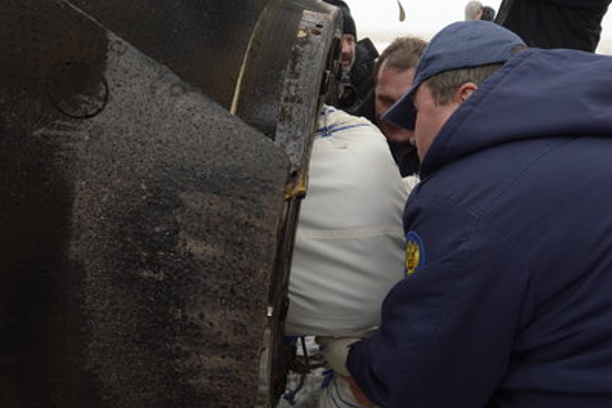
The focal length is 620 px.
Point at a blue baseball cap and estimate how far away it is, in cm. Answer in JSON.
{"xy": [454, 57], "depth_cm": 93.4}
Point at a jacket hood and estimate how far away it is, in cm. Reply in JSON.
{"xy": [554, 105], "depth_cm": 80.0}
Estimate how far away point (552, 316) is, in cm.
78.8
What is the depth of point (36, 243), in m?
0.665
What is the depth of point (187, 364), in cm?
75.2
